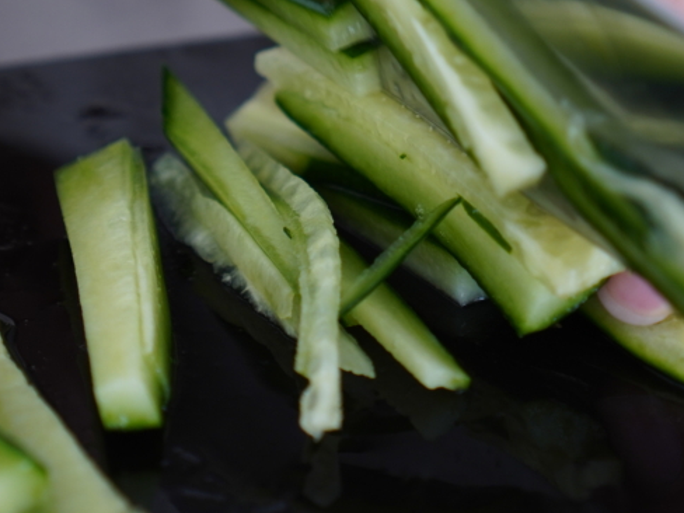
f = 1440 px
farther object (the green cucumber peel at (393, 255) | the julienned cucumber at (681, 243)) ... the green cucumber peel
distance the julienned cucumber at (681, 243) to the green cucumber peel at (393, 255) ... 4 centimetres
